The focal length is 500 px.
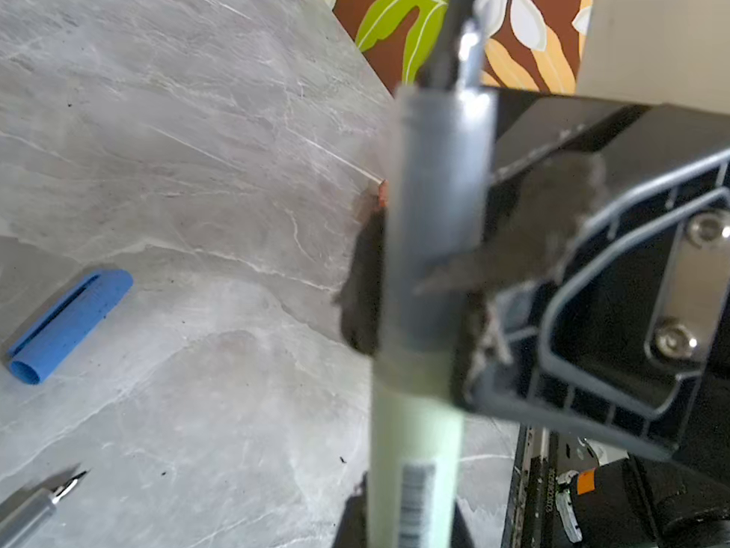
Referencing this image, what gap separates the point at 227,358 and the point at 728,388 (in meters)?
0.227

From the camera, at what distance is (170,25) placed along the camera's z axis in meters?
0.362

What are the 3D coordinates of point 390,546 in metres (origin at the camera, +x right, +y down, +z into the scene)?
(0.004, 0.033, 0.068)

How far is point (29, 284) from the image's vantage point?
22.1 cm

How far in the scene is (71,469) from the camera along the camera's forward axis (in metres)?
0.203

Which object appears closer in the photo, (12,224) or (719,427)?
(719,427)

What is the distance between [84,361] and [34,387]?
0.020 metres

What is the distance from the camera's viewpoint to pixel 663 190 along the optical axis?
0.076 meters

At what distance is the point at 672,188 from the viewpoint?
0.248ft

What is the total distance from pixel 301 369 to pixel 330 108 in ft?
0.856

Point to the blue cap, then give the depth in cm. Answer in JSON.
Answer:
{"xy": [68, 324], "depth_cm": 21.6}

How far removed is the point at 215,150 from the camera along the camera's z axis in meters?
0.338

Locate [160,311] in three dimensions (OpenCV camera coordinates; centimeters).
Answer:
(-10.0, 1.6, 25.8)

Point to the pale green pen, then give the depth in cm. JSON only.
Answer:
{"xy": [414, 467], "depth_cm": 6.2}

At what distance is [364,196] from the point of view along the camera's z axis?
17.59 inches

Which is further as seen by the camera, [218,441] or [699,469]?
[218,441]

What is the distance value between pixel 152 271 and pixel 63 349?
62mm

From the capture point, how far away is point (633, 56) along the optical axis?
4.33 inches

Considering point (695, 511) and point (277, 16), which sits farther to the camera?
point (277, 16)
